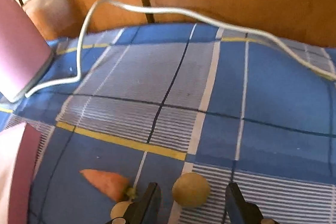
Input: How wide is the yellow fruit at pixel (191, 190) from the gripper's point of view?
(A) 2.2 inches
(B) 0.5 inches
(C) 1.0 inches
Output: C
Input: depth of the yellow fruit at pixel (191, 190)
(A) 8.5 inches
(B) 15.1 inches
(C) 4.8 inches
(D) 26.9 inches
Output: C
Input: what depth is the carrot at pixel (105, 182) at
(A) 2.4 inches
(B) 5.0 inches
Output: B
